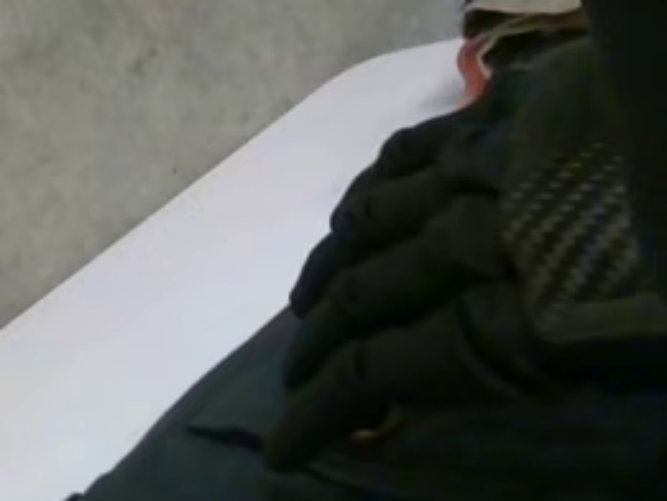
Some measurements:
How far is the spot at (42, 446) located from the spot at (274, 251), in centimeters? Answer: approx. 18.9 centimeters
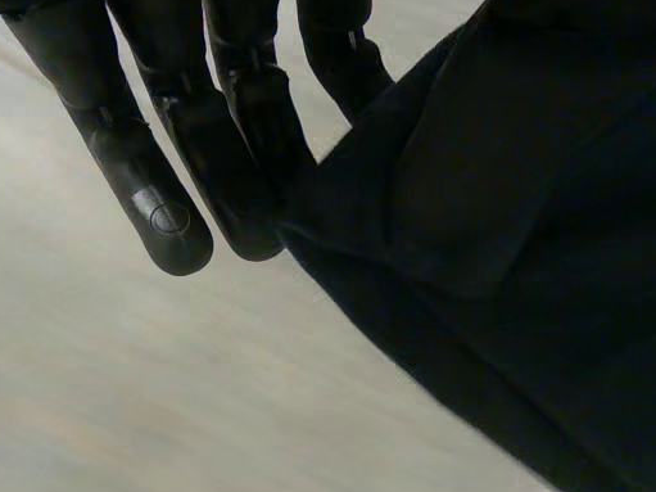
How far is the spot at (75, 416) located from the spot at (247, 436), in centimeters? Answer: approx. 17.9 centimeters
